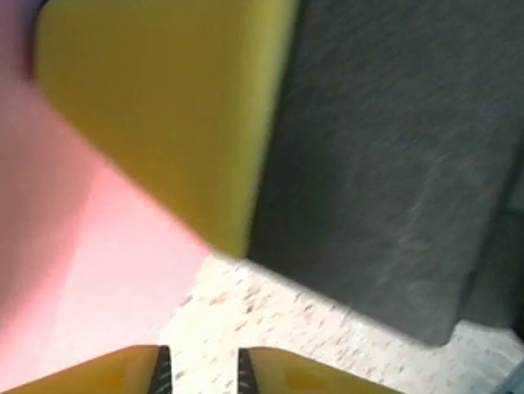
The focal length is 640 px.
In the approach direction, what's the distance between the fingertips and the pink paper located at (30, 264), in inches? 0.8
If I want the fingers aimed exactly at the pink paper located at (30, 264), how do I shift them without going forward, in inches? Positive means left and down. (+1.2, -0.2)
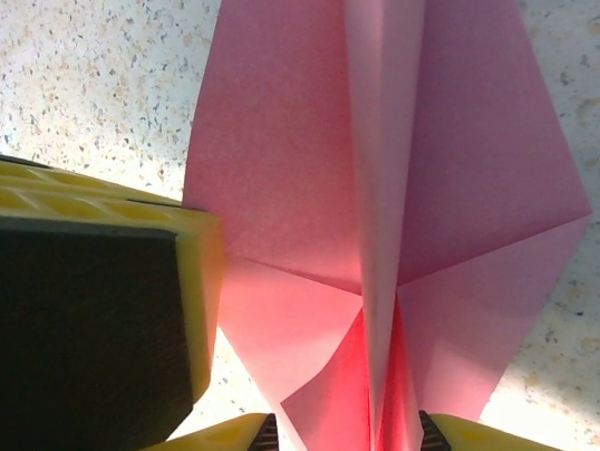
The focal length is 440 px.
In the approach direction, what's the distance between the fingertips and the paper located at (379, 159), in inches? 1.4
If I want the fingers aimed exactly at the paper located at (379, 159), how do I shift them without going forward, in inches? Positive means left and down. (-0.3, -2.0)
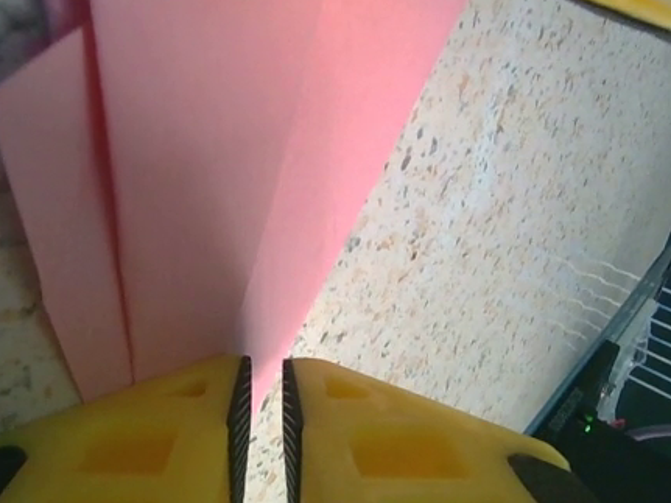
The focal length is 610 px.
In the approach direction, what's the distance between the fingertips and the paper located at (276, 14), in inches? 0.3
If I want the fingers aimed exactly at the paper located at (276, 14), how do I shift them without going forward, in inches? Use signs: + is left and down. (+0.0, -2.2)
